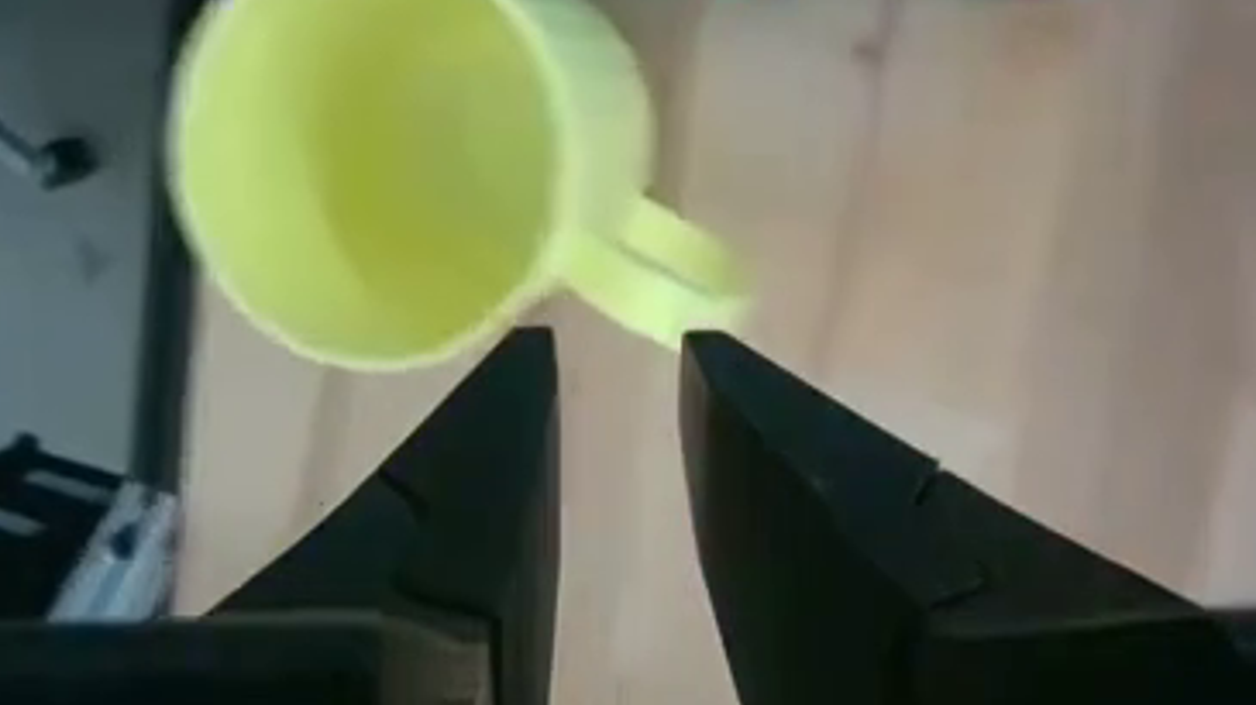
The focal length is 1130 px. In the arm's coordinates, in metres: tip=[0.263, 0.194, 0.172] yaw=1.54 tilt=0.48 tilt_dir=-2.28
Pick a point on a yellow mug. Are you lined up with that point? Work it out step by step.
Yellow mug: at (411, 156)
Where the gripper would land: (854, 222)
Gap right in the image ~ -0.110 m
Gap up in the image ~ 0.015 m
Image right, in the arm's axes = (cos(yaw), sin(yaw)) = (cos(1.54), sin(1.54)) = (0.031, 1.000)
Image up, in the arm's axes = (-sin(yaw), cos(yaw)) = (-1.000, 0.031)
Move = gap right * image right + gap up * image up = -0.110 * (0.031, 1.000) + 0.015 * (-1.000, 0.031) = (-0.018, -0.110) m
Target = tip + move = (0.263, 0.194) + (-0.018, -0.110) = (0.245, 0.084) m
Length of the move = sqrt((-0.018)**2 + (-0.110)**2) = 0.111 m
Lined up (within 0.02 m)? 0.111 >= 0.02, so no
